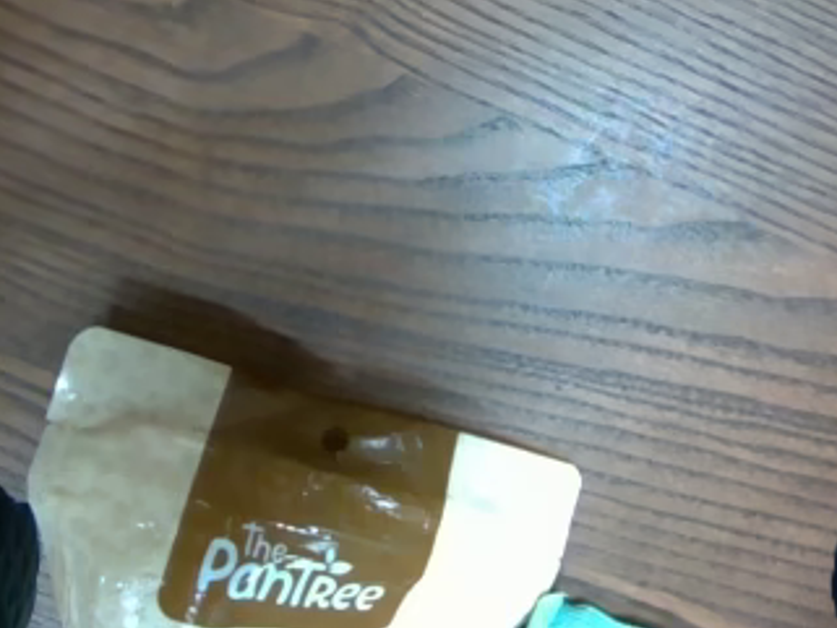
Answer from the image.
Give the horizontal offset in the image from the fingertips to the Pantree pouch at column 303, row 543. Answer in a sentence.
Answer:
To be in line with the Pantree pouch at column 303, row 543, the fingertips should slide 1.3in to the left.
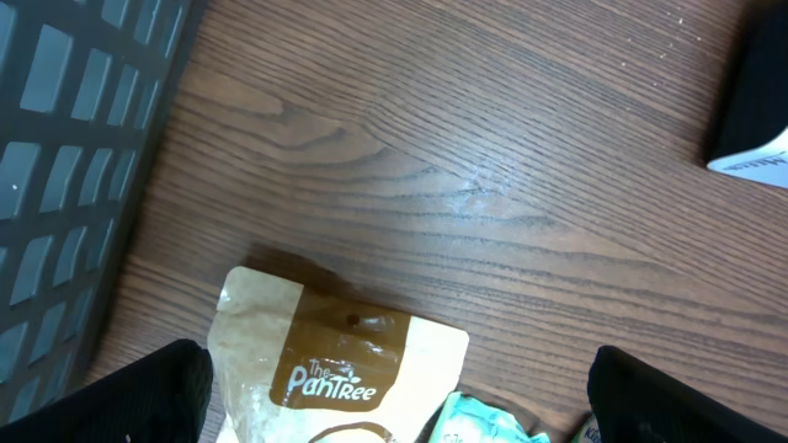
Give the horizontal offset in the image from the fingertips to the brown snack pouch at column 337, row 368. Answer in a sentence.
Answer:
To be in line with the brown snack pouch at column 337, row 368, the fingertips should slide 1.3in to the left.
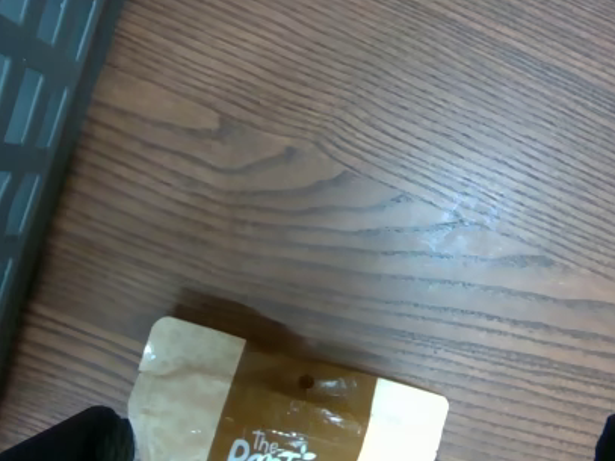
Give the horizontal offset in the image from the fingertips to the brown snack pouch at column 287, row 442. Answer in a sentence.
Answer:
To be in line with the brown snack pouch at column 287, row 442, the fingertips should slide 1.3in to the left.
